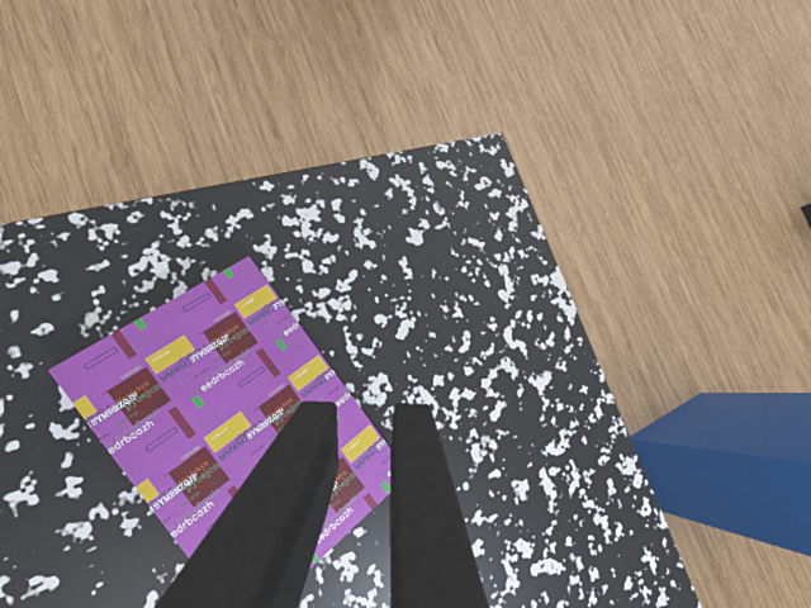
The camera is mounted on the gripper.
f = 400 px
[request] Q: lateral offset of the book from the end effector's fingertips. I need it in centimeters.
[reply] left: 10.1 centimeters
[request] Is the surface at (322, 267) on the gripper's line, within 2.1 centimeters? (Y/N)
[reply] N
[request] What's the left-right and up-down distance between where the gripper is pointing and the surface at (259, 246)? I need it in centimeters.
[reply] left: 9.4 centimeters, up: 2.1 centimeters
[request] How far am I from the surface at (153, 528), measured at the fingertips? I need it in centimeters.
[reply] 20.8 centimeters
